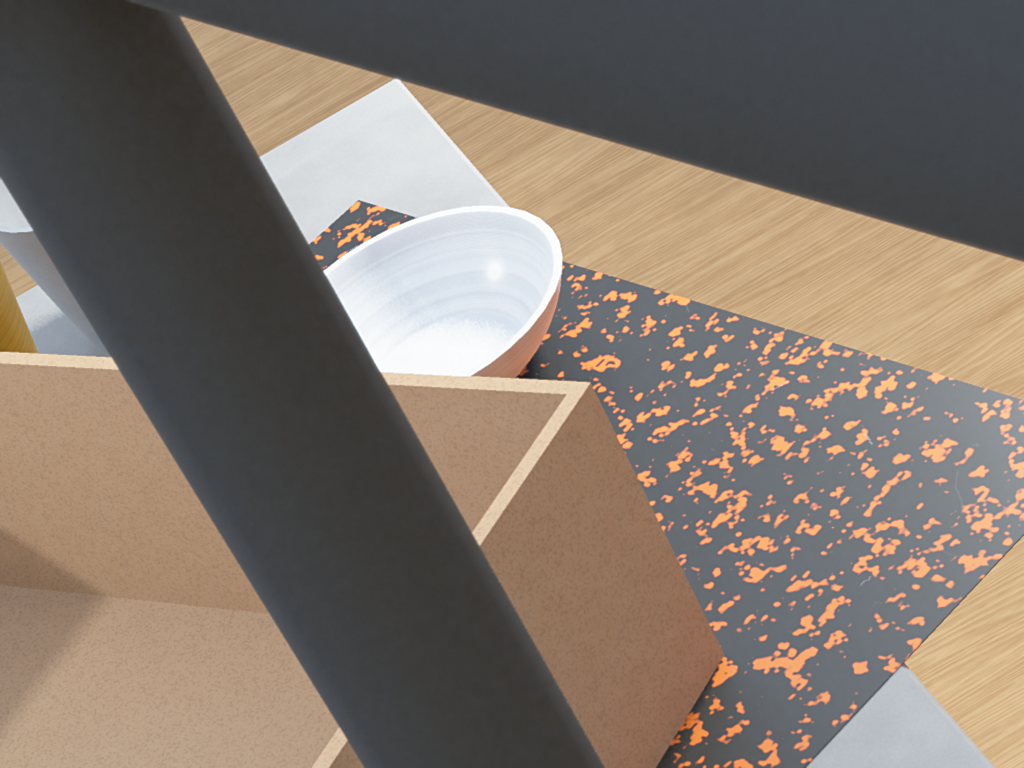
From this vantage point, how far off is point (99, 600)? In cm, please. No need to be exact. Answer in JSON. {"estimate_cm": 133}
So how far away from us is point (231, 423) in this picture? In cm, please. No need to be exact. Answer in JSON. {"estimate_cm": 65}
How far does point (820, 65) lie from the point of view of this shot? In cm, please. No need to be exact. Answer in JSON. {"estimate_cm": 54}
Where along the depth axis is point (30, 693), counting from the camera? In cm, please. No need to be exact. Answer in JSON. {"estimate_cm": 130}
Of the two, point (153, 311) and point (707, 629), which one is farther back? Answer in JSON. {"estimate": "point (707, 629)"}
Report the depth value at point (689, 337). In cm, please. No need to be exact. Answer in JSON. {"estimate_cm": 132}
